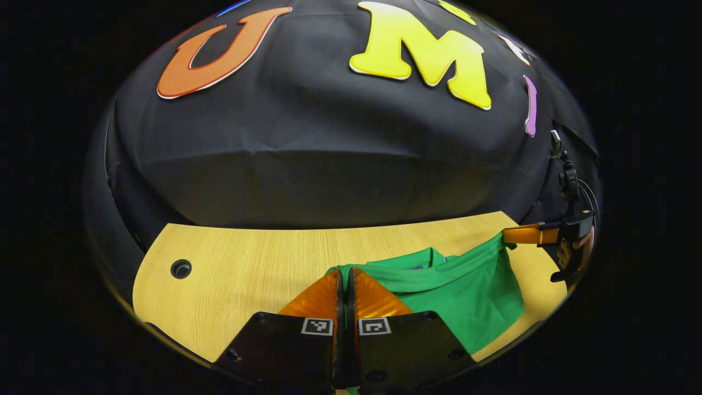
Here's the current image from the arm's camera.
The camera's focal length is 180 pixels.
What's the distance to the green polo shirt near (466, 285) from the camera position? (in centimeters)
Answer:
21.8
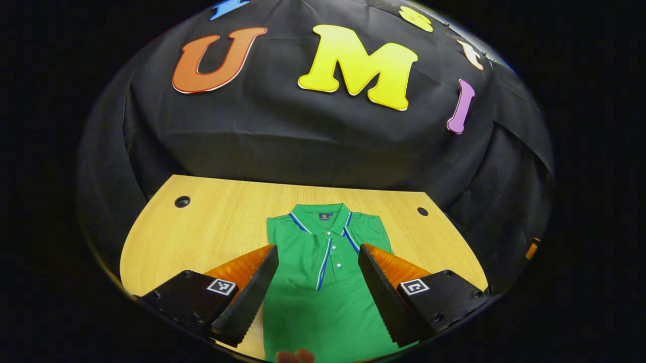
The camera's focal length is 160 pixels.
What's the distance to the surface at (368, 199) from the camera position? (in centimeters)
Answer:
53.7
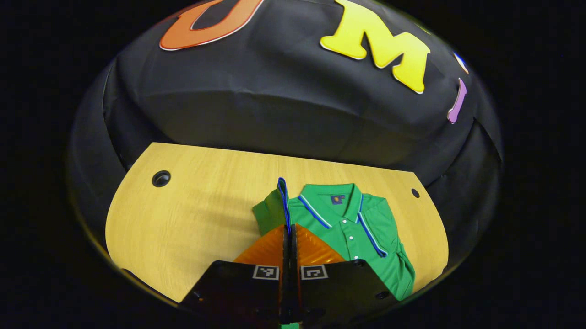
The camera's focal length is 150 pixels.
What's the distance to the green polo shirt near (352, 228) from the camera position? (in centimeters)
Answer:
26.5
